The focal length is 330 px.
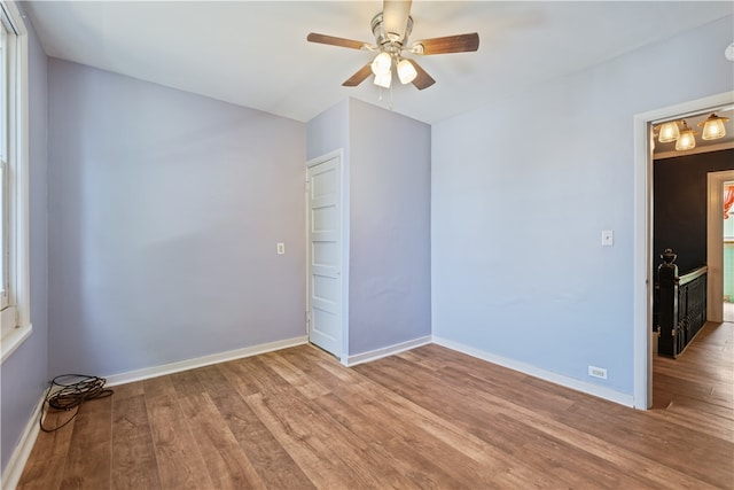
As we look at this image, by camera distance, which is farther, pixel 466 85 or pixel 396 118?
pixel 396 118

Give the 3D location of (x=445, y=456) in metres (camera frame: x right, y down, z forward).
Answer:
(0.45, 1.21, 1.87)

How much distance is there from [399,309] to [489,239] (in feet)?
3.97

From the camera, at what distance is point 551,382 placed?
2828 mm

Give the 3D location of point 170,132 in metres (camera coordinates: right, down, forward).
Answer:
(-1.80, -1.03, 3.00)

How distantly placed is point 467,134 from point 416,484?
315 cm

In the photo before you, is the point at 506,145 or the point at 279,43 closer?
the point at 279,43

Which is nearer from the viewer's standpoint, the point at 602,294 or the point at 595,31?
the point at 595,31

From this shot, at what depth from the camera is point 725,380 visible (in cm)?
276

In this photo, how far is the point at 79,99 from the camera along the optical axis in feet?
8.61

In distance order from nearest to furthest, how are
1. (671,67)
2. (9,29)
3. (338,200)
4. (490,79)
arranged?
1. (9,29)
2. (671,67)
3. (490,79)
4. (338,200)

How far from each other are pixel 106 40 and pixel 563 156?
11.8ft

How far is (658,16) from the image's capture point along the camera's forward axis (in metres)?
2.03

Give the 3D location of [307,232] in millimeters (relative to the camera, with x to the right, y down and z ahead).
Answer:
(-700, -149, 3881)

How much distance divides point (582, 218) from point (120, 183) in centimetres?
386

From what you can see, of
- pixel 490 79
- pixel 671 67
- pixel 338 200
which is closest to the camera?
pixel 671 67

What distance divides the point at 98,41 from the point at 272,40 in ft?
4.07

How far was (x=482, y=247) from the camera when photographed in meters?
3.42

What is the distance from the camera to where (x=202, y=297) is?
318cm

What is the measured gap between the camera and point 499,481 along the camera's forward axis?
1677 millimetres

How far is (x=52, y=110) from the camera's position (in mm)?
2516

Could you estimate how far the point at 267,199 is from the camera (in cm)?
359

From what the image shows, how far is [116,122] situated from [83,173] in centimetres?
51
